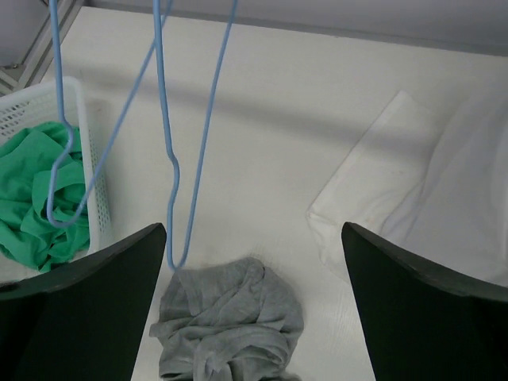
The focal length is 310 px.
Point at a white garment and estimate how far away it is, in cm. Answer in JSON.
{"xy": [386, 163], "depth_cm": 51.5}
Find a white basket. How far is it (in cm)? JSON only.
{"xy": [28, 107], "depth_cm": 57.2}
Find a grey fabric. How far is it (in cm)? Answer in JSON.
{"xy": [230, 325], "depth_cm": 43.6}
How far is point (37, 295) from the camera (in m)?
0.07
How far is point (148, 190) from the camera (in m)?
0.57
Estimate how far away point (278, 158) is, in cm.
55.0
